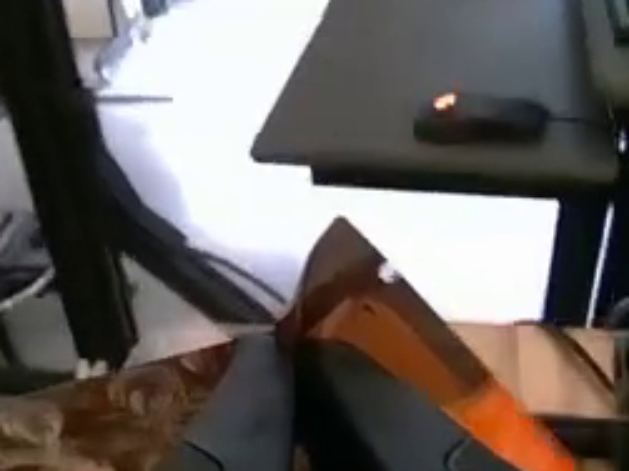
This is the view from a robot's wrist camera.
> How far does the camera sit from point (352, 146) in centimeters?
Approximately 83.6 cm.
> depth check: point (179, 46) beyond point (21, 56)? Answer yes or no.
Yes.
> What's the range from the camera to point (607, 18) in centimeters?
Approximately 82.7 cm.
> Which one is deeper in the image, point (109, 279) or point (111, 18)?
Point (111, 18).
